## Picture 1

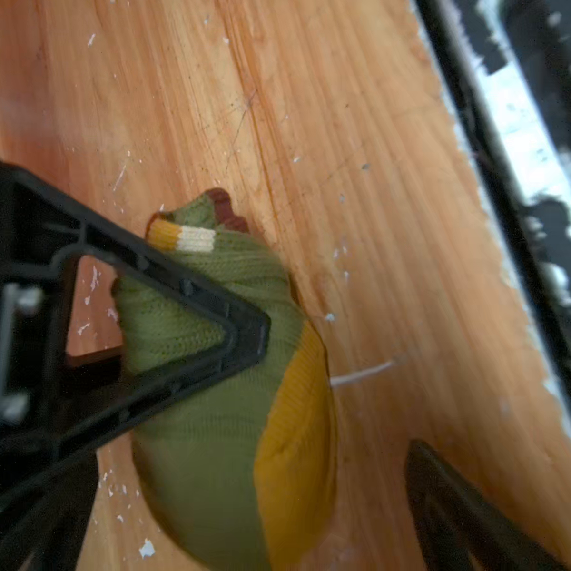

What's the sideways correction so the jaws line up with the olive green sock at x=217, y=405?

left: 0.008 m

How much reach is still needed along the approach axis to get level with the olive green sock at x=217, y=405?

0.011 m

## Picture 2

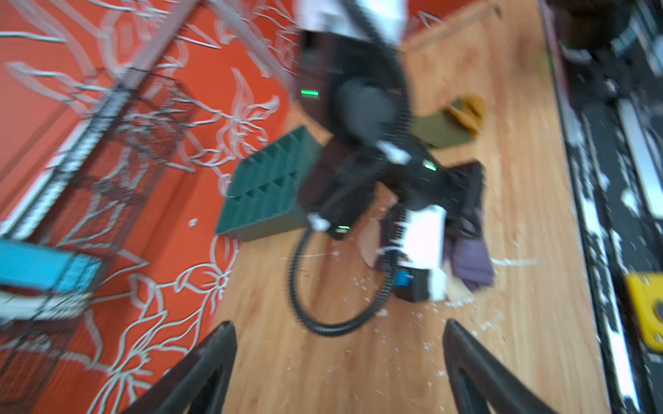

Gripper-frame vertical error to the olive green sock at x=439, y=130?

up: 0.005 m

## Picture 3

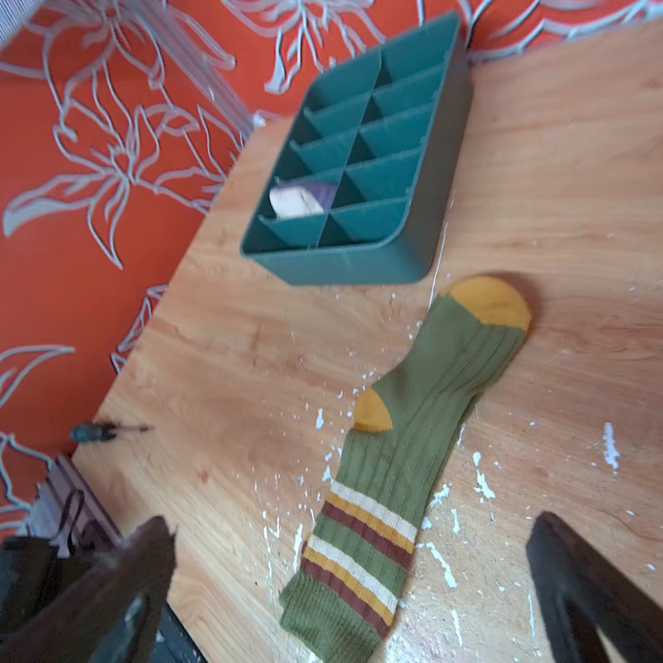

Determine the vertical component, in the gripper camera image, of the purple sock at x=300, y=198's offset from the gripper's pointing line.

up: 0.009 m

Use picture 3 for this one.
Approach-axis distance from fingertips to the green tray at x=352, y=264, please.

0.311 m

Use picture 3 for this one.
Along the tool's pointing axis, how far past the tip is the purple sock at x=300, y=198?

0.404 m

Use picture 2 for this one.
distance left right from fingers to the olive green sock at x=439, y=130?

right: 0.191 m

